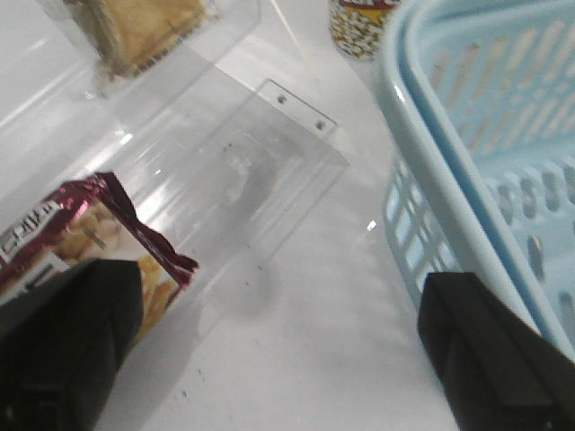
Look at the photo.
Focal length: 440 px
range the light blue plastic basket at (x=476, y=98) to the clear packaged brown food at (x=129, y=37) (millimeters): 229
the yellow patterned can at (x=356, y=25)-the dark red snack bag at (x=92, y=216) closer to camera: dark red snack bag
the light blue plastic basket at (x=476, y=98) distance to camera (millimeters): 300
